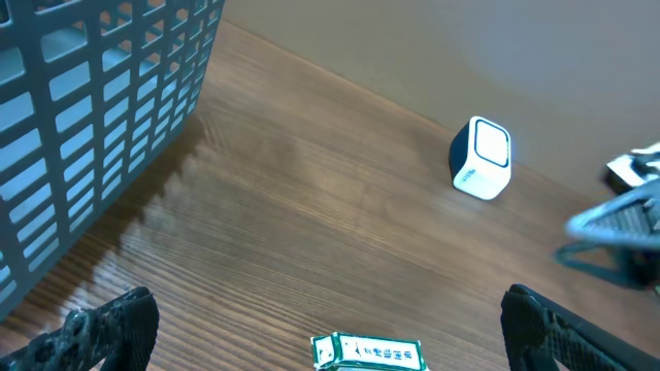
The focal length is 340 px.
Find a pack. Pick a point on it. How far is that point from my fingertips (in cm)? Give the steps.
Where the fingertips would meet: pixel (328, 304), depth ≈ 9.5 cm
Pack: pixel (368, 353), depth ≈ 30.6 cm
Ahead = object depth - fingertip depth = 30.6 - 9.5 = 21.1 cm
Right of the fingertips ≈ 3.5 cm
Down from the fingertips ≈ 12.0 cm
Total distance = √(ahead² + right² + down²) = √(21.1² + 3.5² + 12.0²) = 24.5 cm
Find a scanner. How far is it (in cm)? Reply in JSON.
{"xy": [482, 158], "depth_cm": 55.9}
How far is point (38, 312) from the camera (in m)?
0.26
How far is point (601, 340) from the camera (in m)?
0.07
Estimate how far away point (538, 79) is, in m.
0.62
